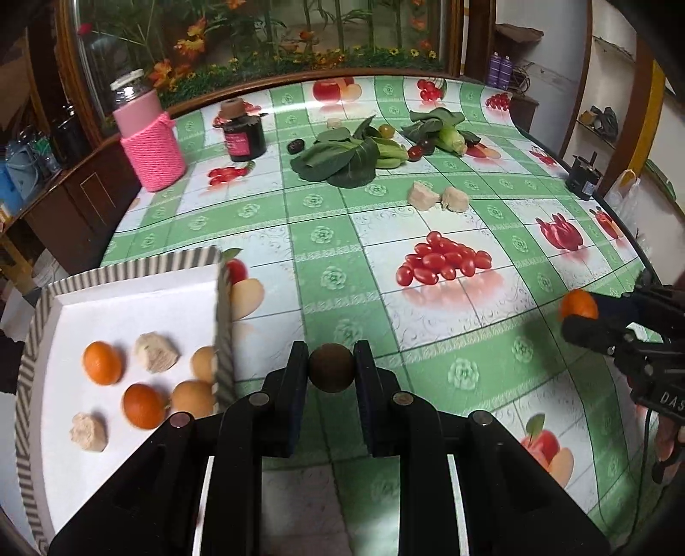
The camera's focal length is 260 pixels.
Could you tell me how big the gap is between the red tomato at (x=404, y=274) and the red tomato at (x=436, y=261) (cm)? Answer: 1.4
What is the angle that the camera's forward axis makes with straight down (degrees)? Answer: 37
